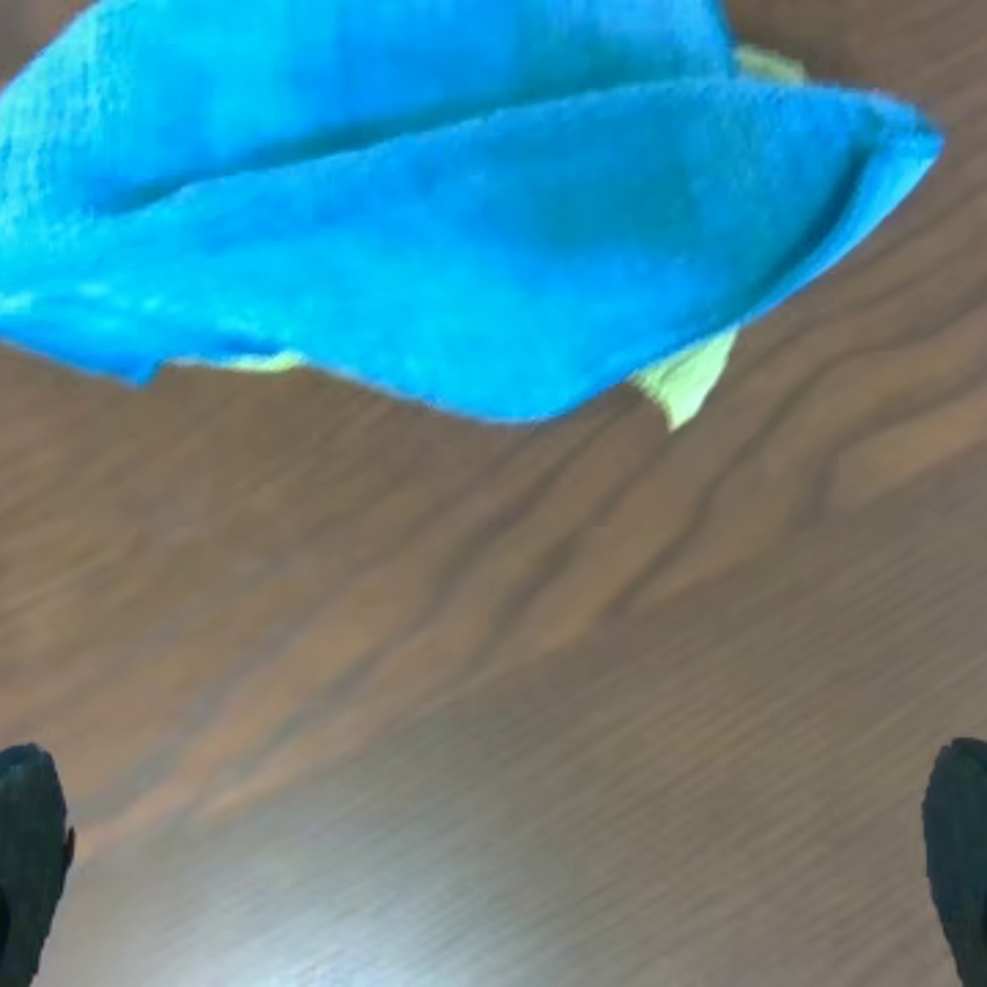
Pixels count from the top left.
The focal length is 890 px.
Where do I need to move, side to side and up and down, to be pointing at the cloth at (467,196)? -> left 0.005 meters, then up 0.043 meters
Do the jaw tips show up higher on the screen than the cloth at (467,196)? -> no
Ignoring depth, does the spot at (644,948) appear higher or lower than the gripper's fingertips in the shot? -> lower
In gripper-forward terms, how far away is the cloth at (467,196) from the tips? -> roughly 0.183 meters
